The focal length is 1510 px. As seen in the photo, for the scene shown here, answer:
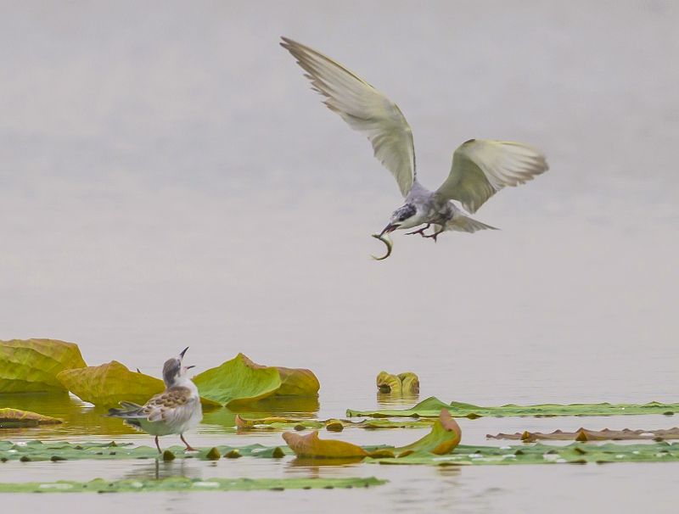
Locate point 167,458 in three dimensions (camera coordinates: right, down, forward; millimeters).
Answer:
(-1115, 1308, 9820)

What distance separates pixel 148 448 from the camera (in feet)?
34.4

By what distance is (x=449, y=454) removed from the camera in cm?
965

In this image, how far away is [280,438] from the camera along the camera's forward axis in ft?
37.2

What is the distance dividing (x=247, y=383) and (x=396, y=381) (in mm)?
1931

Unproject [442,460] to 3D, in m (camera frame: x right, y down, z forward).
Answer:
(0.64, 1.26, 9.34)

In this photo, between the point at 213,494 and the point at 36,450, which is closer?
the point at 213,494

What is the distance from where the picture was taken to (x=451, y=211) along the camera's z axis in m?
14.8

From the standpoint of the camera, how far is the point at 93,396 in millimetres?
14133

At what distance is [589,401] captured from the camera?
558 inches

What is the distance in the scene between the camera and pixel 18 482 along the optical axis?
8.97 metres

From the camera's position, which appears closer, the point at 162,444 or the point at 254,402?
the point at 162,444

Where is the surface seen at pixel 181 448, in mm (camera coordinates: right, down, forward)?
(-1092, 1321, 10445)

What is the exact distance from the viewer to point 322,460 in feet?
31.8

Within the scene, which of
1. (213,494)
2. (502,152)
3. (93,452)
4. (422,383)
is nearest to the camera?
(213,494)

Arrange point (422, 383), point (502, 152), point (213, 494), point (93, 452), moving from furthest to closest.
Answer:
point (422, 383), point (502, 152), point (93, 452), point (213, 494)

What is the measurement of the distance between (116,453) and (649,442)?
3.62 metres

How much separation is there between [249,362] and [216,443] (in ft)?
10.9

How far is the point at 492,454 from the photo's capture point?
961 centimetres

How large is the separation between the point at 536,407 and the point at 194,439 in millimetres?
3272

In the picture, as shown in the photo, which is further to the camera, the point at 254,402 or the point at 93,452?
the point at 254,402

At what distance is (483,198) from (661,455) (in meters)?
5.61

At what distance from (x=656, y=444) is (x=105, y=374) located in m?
5.93
